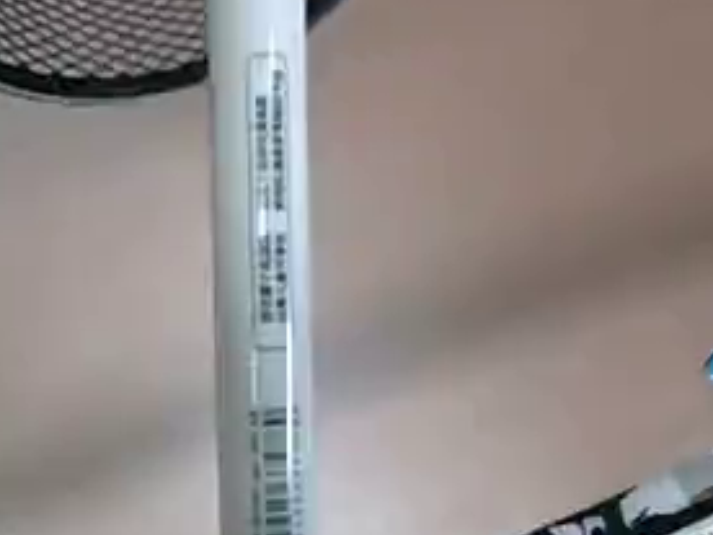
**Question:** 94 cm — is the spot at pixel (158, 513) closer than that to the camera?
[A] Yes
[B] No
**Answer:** [A]

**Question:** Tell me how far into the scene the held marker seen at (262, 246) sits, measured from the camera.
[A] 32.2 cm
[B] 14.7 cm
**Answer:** [B]

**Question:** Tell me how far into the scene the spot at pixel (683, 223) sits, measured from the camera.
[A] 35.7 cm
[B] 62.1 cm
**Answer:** [B]

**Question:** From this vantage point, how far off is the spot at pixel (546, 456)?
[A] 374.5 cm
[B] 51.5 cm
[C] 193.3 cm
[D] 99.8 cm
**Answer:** [D]

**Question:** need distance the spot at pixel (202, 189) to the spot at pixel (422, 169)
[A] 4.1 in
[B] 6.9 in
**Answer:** [A]

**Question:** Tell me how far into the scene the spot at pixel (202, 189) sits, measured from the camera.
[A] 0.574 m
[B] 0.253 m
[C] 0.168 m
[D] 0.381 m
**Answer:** [D]

